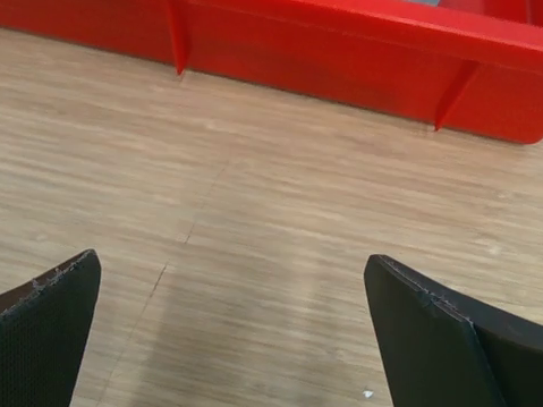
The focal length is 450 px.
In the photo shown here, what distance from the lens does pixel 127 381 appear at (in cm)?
18.1

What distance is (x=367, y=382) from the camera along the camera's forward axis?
189 millimetres

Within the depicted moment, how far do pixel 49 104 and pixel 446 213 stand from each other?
22.5cm

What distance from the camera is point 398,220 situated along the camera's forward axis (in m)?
0.227

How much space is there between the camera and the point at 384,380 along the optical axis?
0.190 meters

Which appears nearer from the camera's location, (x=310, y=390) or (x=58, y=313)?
(x=58, y=313)

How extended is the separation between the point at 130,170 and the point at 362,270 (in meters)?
0.127

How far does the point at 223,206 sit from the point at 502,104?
0.491 ft

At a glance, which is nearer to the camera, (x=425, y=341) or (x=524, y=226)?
(x=425, y=341)

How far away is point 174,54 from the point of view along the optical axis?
24.0 centimetres

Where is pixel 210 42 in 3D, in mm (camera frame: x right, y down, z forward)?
(-33, -86, 237)

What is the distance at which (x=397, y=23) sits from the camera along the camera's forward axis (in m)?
0.186

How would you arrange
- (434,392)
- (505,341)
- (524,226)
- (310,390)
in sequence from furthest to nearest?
(524,226)
(310,390)
(434,392)
(505,341)

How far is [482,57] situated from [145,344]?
7.44 inches

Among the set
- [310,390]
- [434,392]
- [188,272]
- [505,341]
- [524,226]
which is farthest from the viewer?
[524,226]

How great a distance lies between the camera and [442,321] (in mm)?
96

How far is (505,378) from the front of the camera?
0.075 meters

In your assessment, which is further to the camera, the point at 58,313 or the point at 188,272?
the point at 188,272

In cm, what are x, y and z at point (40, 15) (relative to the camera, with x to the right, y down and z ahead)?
(-13.3, -10.8, 24.9)

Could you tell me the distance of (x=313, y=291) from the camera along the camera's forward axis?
0.677 ft

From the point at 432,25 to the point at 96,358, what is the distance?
197mm

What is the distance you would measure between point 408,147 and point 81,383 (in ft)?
0.657

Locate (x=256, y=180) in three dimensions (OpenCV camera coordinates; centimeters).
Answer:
(-0.8, -1.2, 23.2)
